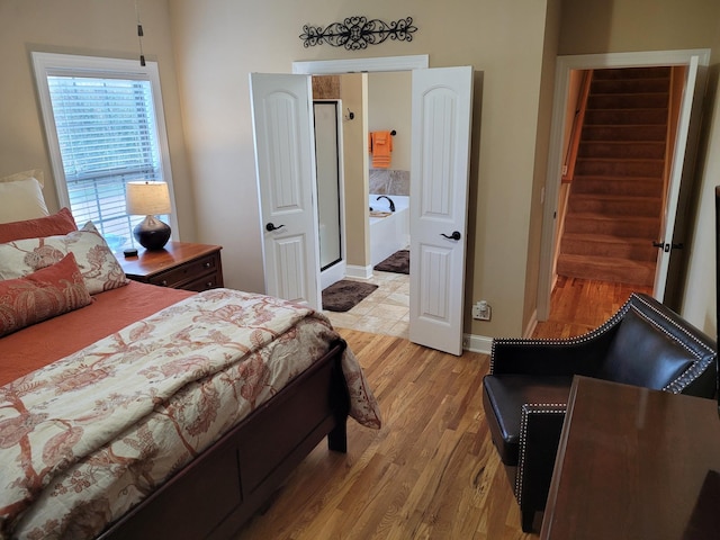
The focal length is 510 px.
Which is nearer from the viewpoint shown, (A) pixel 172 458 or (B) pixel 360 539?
(A) pixel 172 458

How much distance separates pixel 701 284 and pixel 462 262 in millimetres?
1372

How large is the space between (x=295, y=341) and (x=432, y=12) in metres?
2.40

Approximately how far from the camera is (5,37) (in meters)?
3.00

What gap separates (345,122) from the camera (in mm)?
5125

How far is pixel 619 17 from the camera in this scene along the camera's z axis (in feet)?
11.0

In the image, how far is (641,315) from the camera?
7.36 feet

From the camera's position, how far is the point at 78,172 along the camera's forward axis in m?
3.55

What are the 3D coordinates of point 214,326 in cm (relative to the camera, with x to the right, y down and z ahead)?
(-62, 24, 216)

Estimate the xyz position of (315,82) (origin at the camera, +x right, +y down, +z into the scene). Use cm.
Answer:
(-43, -183, 495)

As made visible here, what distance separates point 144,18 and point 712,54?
3962 mm

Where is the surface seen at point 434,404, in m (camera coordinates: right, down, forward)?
(0.46, 0.83, 3.11)

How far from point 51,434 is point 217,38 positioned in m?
3.49

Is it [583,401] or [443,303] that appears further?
[443,303]

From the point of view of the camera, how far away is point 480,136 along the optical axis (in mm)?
3381

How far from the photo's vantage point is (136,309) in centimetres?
255

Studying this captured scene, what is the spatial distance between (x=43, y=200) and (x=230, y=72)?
1797 millimetres

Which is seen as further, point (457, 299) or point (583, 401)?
point (457, 299)

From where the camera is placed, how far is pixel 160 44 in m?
4.06

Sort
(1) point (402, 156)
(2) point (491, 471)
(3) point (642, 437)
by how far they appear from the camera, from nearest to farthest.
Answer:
(3) point (642, 437)
(2) point (491, 471)
(1) point (402, 156)

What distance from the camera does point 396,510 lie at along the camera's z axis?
89.8 inches

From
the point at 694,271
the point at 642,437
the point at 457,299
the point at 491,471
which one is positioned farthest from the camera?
the point at 457,299

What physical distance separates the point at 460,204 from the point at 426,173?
1.05 ft
